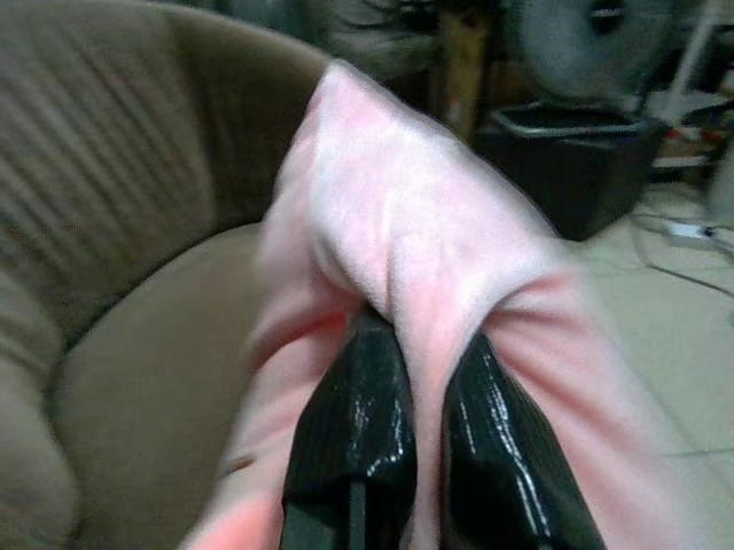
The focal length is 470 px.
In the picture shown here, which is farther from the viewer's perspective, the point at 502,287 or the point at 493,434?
the point at 502,287

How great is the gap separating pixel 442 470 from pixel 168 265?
2.335ft

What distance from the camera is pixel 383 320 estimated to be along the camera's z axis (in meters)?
0.079

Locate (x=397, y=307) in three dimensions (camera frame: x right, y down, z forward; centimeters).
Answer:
(0.5, 0.6, 7.9)

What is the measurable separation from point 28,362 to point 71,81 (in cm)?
35.3

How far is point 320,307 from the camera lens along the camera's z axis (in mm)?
121

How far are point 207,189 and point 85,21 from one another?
0.264m

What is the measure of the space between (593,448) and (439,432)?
5.3 centimetres

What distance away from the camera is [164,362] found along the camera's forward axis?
536mm

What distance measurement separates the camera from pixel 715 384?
1012mm

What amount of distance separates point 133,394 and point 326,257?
0.479 meters

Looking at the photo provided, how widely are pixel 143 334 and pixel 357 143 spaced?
0.512 meters

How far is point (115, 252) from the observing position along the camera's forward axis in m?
0.615

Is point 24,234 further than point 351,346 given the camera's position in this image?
Yes

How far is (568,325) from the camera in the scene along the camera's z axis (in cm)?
10.7

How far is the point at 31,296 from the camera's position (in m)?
0.513

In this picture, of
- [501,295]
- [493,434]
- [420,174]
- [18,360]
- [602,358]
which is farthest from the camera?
[18,360]

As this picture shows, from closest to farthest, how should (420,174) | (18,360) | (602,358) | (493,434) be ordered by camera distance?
(493,434), (602,358), (420,174), (18,360)

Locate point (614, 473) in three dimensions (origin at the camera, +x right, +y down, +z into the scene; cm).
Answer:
(5.3, 4.3, 10.1)

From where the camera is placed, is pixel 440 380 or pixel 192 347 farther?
pixel 192 347

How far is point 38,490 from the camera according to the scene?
341 millimetres

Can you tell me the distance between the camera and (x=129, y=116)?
2.098 ft

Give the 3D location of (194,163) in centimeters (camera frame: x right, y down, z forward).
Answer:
(-26.5, -17.0, 71.9)
